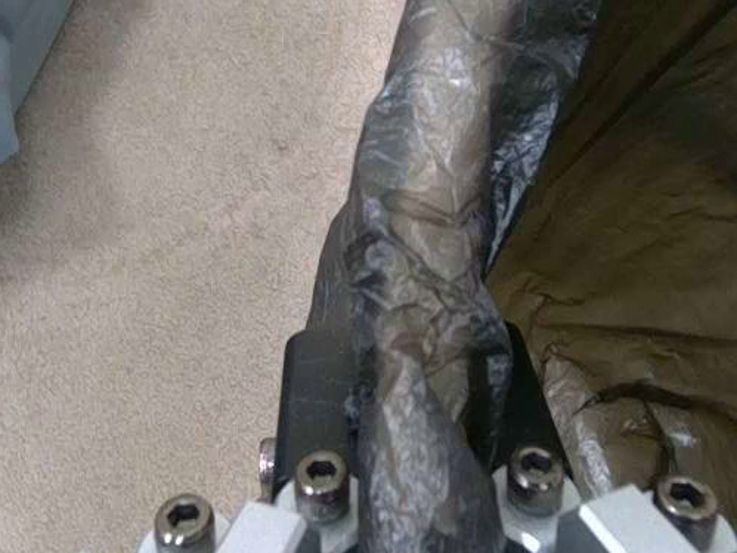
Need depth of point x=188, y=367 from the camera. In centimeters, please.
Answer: About 54.7 centimeters from the camera.
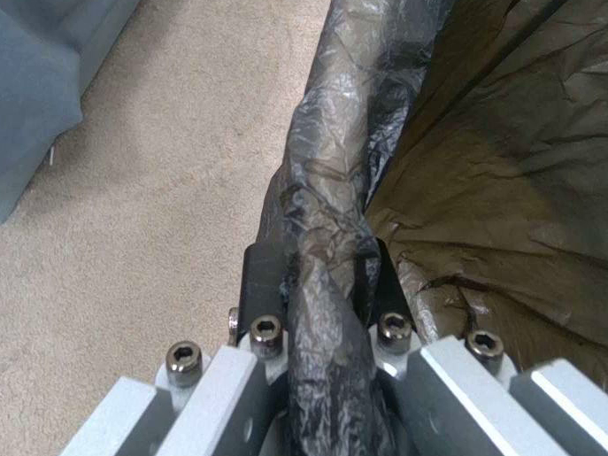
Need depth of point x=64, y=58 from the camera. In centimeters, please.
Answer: About 43.7 centimeters from the camera.
